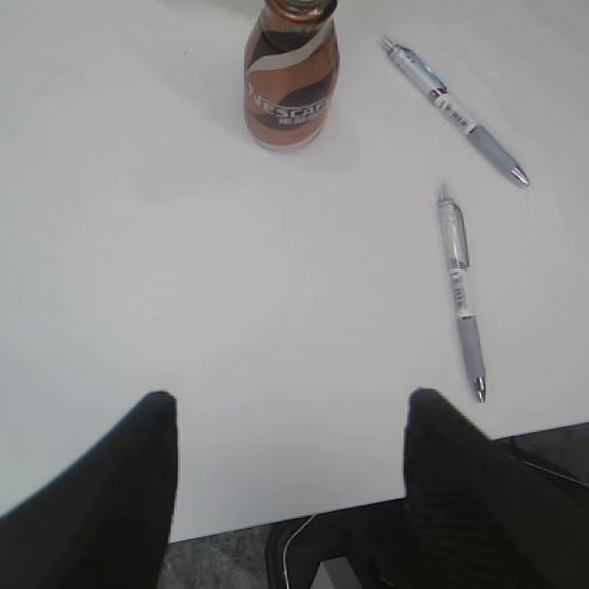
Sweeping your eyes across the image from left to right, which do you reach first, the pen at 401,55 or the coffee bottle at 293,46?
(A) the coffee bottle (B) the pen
A
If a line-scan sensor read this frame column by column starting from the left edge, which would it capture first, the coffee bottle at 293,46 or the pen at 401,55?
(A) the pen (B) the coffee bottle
B
